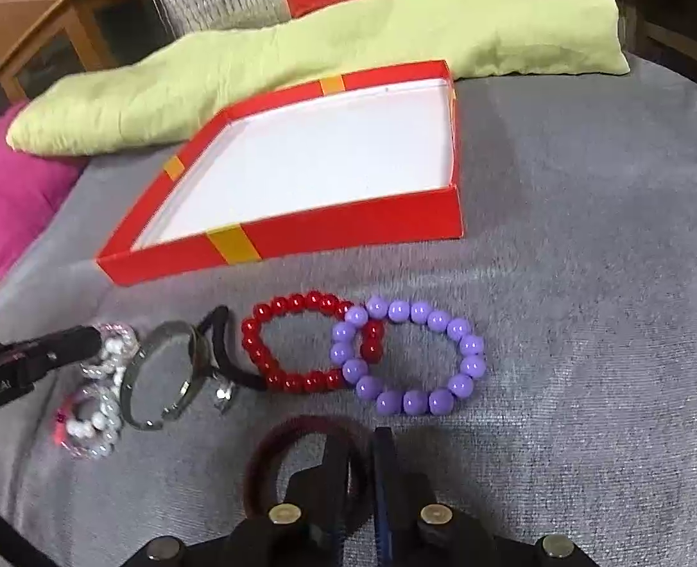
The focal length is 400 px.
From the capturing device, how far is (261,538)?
0.065m

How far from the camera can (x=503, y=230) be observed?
0.197 m

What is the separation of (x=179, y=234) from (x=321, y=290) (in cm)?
15.4

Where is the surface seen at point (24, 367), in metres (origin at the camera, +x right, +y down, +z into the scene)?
(-0.152, 0.033, 0.135)

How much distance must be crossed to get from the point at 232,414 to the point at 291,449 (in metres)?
0.035

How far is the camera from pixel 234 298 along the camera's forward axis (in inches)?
8.51

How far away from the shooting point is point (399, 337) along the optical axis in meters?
0.165

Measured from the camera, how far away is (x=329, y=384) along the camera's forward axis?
152 millimetres

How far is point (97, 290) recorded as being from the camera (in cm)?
28.4

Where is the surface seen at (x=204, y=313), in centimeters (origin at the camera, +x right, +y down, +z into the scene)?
(-8.2, 1.6, 21.5)

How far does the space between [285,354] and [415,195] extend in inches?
3.80

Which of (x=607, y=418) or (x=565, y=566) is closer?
(x=565, y=566)

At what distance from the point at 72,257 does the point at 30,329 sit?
9.6cm

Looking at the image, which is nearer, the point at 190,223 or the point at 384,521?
the point at 384,521

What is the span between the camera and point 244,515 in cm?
12.8

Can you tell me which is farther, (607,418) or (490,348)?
(490,348)

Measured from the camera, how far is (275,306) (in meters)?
0.191
